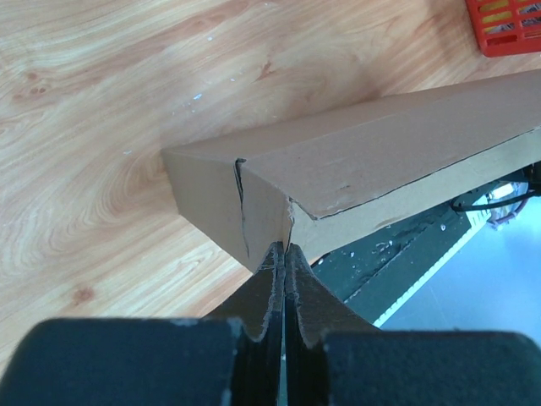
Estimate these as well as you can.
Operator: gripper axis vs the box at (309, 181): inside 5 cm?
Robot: Yes
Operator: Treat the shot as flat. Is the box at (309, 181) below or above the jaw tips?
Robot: Above
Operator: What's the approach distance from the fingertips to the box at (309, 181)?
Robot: 0.7 in
